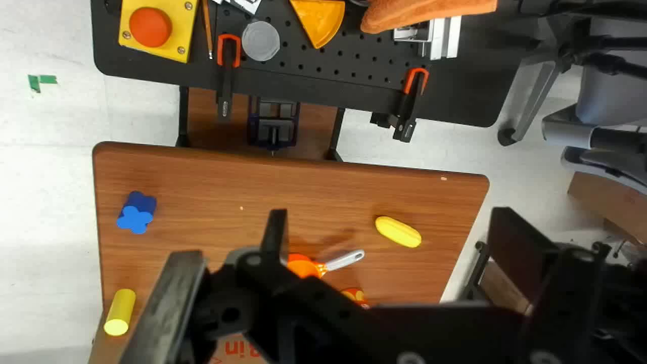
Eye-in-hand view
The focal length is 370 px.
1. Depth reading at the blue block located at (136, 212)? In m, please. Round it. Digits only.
0.46
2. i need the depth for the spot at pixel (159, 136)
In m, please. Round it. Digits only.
1.15
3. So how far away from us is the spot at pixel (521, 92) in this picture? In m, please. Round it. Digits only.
1.32
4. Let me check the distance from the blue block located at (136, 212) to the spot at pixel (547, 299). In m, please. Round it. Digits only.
0.47
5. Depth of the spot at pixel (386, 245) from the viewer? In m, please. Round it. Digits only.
0.63
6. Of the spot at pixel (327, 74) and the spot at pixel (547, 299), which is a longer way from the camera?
spot at pixel (327, 74)
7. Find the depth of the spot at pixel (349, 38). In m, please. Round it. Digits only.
0.48
